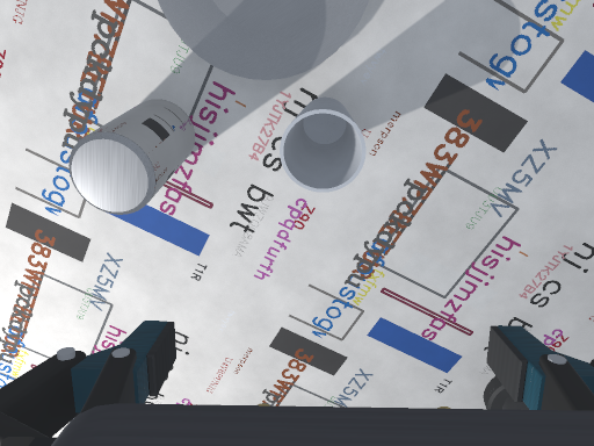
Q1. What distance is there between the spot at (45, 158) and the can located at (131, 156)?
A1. 19 centimetres.

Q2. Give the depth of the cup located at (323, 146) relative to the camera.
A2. 45 centimetres.

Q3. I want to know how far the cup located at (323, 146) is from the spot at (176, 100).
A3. 14 centimetres.

